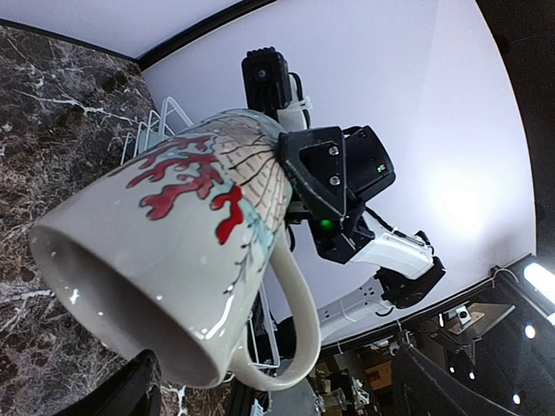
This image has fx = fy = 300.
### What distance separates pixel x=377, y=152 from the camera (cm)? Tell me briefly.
Looking through the camera, pixel x=377, y=152 is about 27.6 cm away.

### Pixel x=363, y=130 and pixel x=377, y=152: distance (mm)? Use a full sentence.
In the real scene, pixel x=363, y=130 and pixel x=377, y=152 are separated by 28 mm, point to point.

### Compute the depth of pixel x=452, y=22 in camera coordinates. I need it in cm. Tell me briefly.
The depth of pixel x=452, y=22 is 60.3 cm.

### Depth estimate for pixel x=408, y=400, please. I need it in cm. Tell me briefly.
Along the camera's viewing axis, pixel x=408, y=400 is 7.7 cm out.

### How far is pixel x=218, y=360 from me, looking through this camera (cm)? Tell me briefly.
The depth of pixel x=218, y=360 is 8.6 cm.

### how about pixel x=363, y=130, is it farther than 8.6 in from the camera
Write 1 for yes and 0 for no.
1

